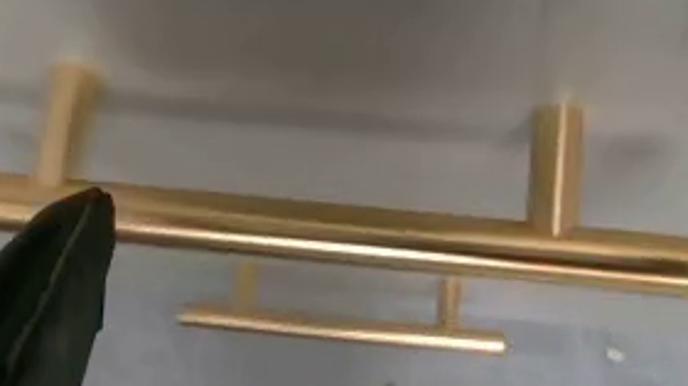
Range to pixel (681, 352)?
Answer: Pixel (681, 352) sits about 553 mm away.
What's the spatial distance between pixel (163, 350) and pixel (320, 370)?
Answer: Best guess: 113 mm.
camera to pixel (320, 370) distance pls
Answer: The camera is 560 mm from pixel (320, 370).
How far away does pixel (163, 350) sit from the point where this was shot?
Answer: I'd say 570 mm.
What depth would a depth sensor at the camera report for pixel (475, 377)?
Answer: Roughly 554 mm from the viewpoint.
